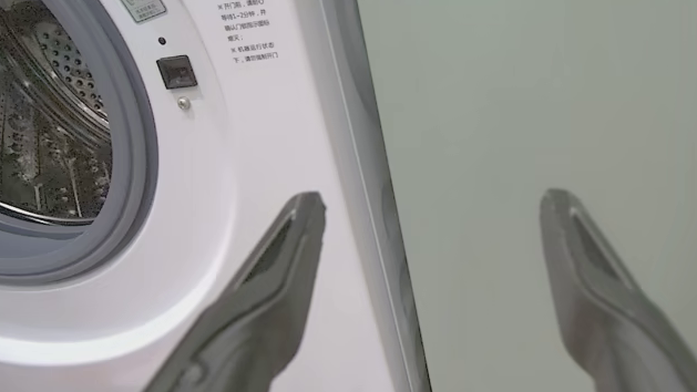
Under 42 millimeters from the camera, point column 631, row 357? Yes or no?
No.

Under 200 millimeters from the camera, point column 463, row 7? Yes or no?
No.

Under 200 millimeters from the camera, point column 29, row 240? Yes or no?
No.

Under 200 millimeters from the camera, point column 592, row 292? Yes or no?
Yes.

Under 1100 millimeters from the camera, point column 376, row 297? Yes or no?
Yes.

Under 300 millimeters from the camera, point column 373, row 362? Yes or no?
No.

